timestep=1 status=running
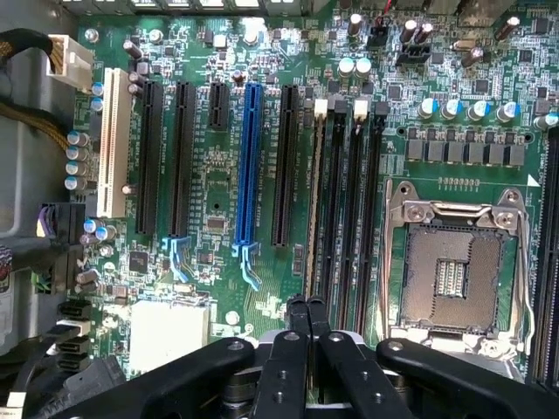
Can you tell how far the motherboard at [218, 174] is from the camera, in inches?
8.0in
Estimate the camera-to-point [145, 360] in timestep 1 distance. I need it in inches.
8.0in
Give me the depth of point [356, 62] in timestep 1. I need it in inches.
7.6in
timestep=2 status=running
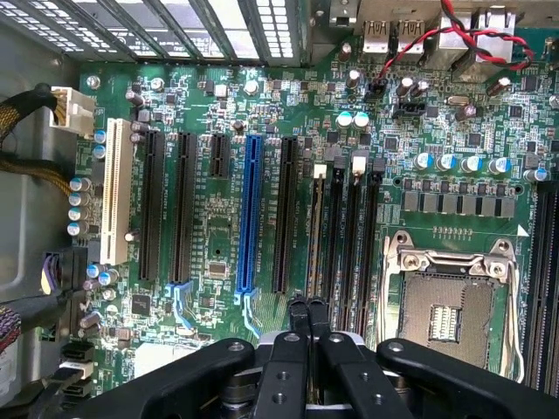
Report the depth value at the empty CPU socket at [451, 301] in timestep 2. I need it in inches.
7.6in
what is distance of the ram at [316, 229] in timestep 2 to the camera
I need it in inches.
7.3in
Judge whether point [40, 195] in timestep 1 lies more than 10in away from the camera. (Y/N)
N
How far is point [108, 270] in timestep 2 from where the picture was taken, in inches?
8.4in
